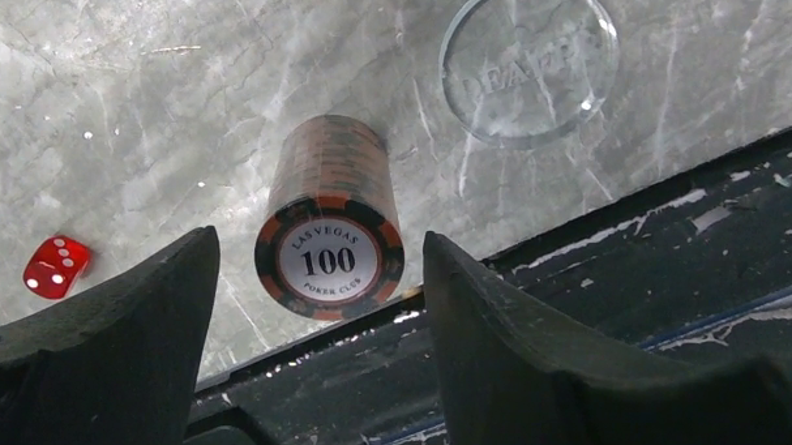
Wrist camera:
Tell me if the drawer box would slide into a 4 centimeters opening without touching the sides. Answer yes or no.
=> I don't see the drawer box anywhere in the frame.
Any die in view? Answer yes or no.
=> yes
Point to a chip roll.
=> <332, 218>
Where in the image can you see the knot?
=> I can't spot any knot.
